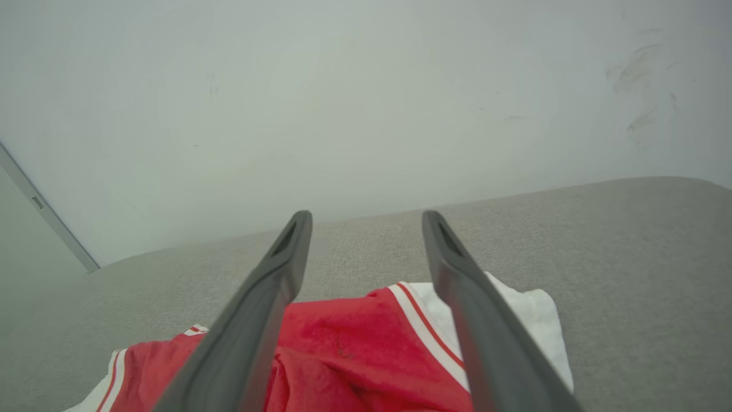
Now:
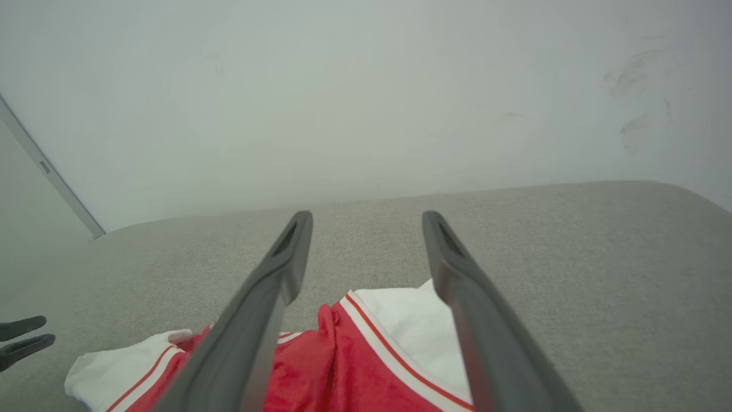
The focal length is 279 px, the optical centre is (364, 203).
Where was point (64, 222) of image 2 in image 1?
[58, 258]
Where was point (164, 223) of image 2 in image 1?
[161, 253]
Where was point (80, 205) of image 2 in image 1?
[74, 239]
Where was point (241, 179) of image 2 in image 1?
[240, 203]
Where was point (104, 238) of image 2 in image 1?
[99, 272]
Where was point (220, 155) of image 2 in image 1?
[218, 179]
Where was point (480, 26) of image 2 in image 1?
[477, 33]
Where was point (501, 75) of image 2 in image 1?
[502, 80]
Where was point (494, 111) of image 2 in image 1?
[498, 117]
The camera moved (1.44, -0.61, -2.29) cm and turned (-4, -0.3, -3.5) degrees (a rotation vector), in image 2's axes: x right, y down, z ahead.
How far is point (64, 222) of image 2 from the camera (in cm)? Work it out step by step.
In image 1: (58, 258)
Lens distortion: too large to triangulate
Depth by eye ≈ 82.5 cm
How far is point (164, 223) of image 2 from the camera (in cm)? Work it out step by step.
In image 1: (161, 253)
Lens distortion: small
Corrected for the turn = (161, 253) rotated by (4, 0.3, 3.5) degrees = (163, 221)
Disparity in y = 221 − 223 = -2 px, too small to triangulate
Depth by eye ≈ 58.3 cm
